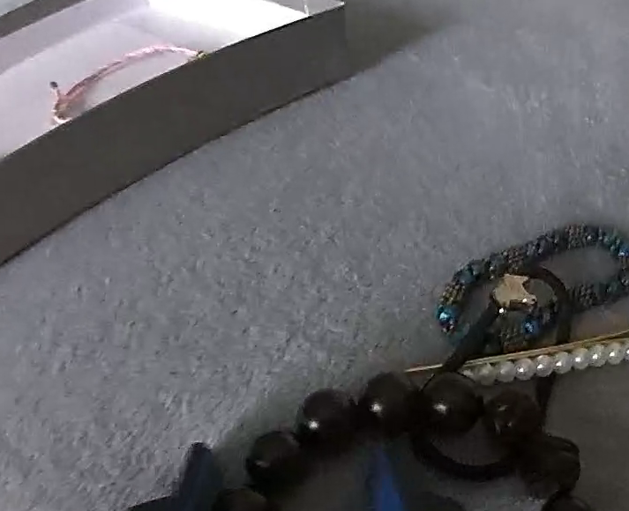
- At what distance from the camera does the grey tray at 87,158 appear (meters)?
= 0.173
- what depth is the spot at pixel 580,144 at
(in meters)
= 0.207
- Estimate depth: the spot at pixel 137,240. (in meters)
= 0.173
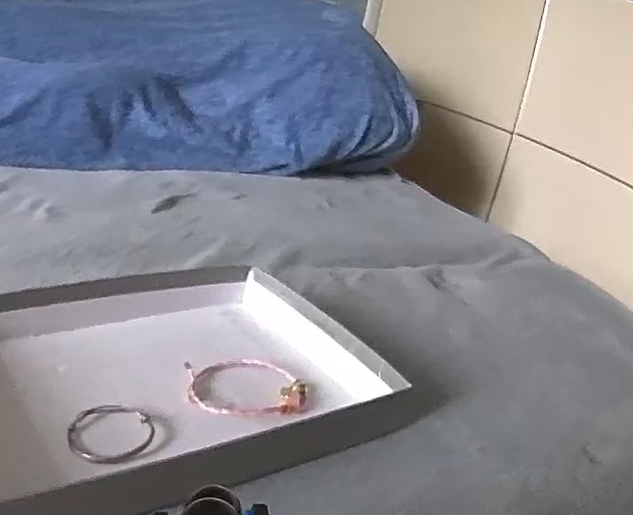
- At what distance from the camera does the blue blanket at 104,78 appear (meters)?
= 0.959
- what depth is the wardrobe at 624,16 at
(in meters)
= 1.289
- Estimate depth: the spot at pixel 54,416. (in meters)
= 0.290
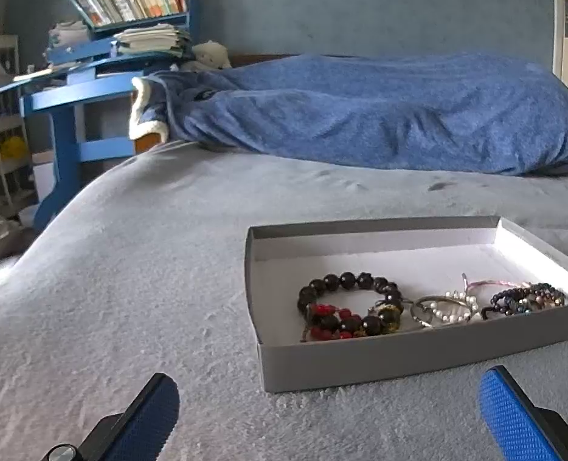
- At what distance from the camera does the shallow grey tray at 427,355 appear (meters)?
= 0.202
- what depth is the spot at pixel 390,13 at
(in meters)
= 1.544
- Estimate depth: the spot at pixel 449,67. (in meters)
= 1.106
